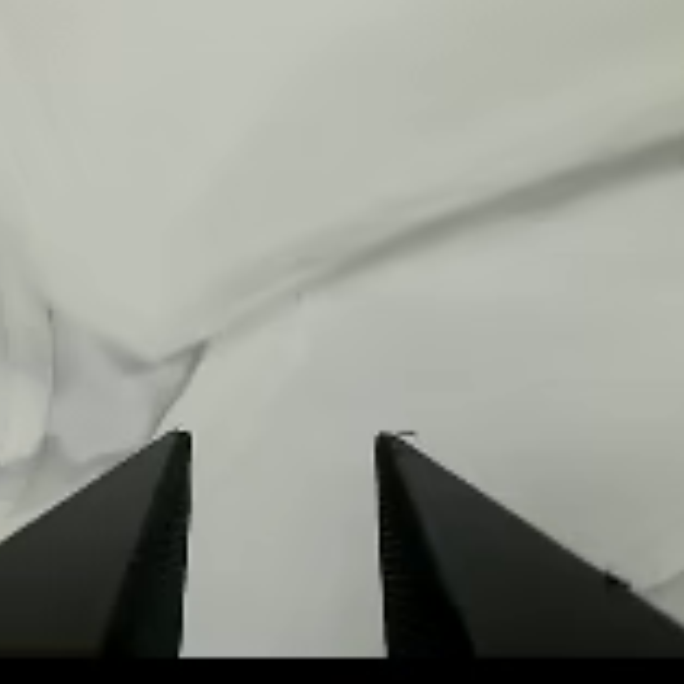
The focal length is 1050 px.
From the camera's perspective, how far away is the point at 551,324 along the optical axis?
12.52 inches

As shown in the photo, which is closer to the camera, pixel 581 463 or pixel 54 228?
pixel 54 228

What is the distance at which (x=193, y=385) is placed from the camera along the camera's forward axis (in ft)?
0.94

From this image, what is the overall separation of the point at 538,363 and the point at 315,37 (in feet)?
0.41

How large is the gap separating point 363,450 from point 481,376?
0.04 m

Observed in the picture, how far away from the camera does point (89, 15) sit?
23.3cm

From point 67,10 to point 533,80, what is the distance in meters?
0.12

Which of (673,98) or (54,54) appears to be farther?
(673,98)

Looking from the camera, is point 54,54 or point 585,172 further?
point 585,172

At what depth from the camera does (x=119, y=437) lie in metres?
0.29

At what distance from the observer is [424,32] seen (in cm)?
26.2

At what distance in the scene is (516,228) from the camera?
29.8 cm

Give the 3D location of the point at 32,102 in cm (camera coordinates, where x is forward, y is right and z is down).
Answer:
(23.7, -7.1, -5.5)

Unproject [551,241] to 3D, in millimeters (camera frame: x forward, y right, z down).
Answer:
(304, 60, -29)

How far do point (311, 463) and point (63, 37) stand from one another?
142 mm

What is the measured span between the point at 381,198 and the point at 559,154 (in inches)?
2.10

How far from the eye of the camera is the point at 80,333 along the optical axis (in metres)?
0.27

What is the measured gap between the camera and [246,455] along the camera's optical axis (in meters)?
0.30

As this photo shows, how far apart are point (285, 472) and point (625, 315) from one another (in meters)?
0.12

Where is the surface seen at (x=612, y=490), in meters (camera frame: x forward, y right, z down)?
(0.357, 0.090, 0.050)

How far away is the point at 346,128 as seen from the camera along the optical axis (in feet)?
0.88
